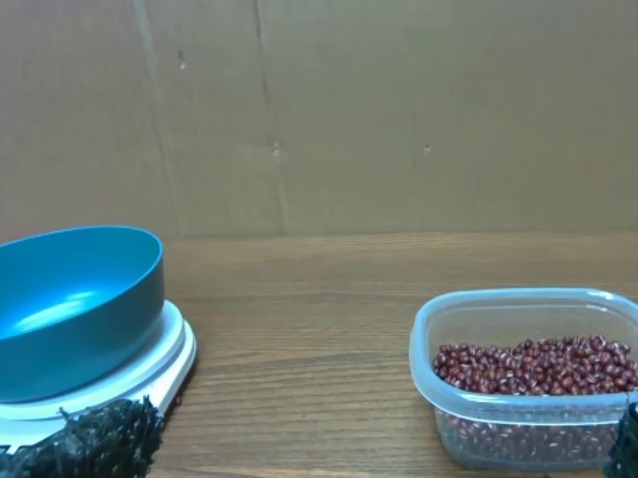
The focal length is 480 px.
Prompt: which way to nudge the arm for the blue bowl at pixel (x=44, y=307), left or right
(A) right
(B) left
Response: B

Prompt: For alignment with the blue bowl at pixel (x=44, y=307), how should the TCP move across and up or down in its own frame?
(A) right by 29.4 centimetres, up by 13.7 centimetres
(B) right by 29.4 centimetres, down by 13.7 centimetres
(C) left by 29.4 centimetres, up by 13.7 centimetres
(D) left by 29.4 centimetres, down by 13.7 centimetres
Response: D

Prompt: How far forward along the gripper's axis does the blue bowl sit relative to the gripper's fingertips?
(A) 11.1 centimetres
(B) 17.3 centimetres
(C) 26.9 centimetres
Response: C

